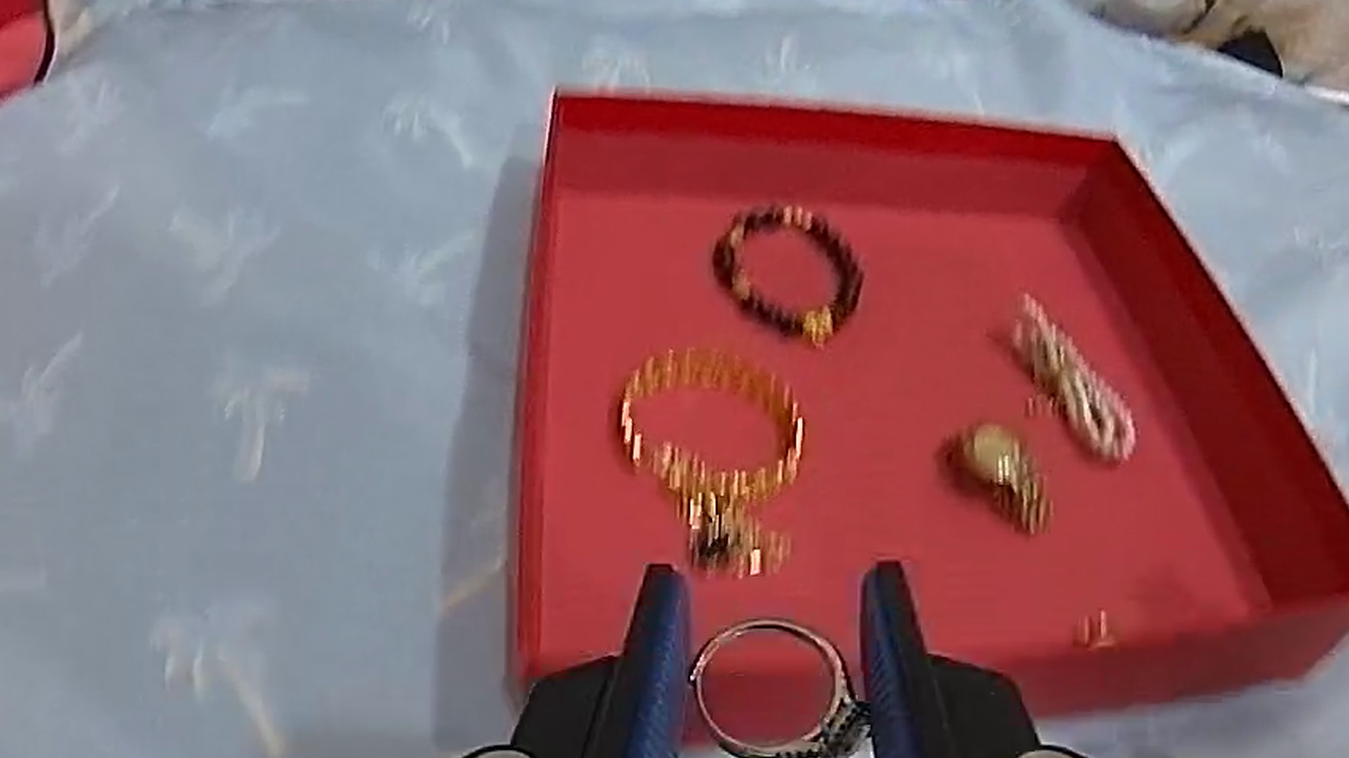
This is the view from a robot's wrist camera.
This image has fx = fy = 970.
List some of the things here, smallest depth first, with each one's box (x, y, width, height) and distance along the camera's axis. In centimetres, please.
1. gold bracelet: [618, 347, 186, 226]; 28.5 cm
2. gold brooch: [946, 423, 104, 111]; 30.1 cm
3. white cord bundle: [1013, 297, 123, 167]; 33.4 cm

